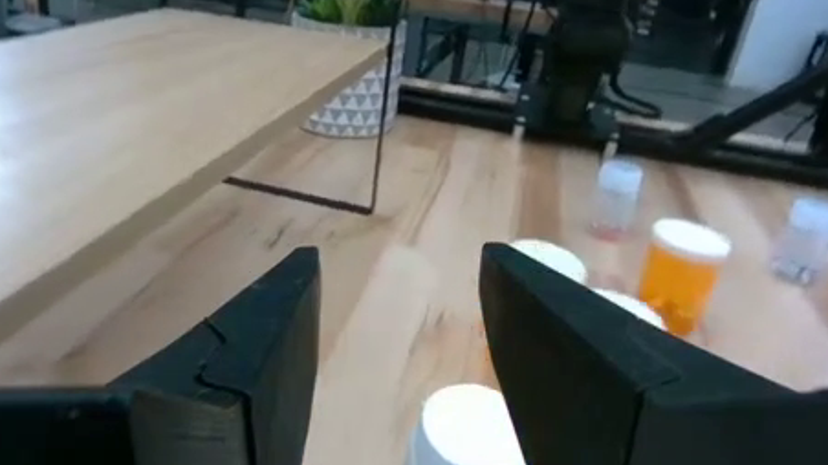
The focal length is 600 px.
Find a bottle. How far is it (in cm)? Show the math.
Position in the image: (812, 229)
Endpoints: (790, 280), (823, 202)
Size in the image = √((823 - 790)² + (280 - 202)²) = 85 px
Real size ≈ 6.6 cm
Distance from the camera = focal length × real size / size in the image = 600 × 6.6 / 85 = 46.6 cm
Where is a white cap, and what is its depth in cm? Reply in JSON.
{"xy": [682, 237], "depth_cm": 37.2}
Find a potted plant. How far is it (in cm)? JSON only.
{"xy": [348, 8], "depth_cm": 64.3}
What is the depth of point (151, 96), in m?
0.282
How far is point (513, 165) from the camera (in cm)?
64.4
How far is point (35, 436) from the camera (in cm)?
3.6
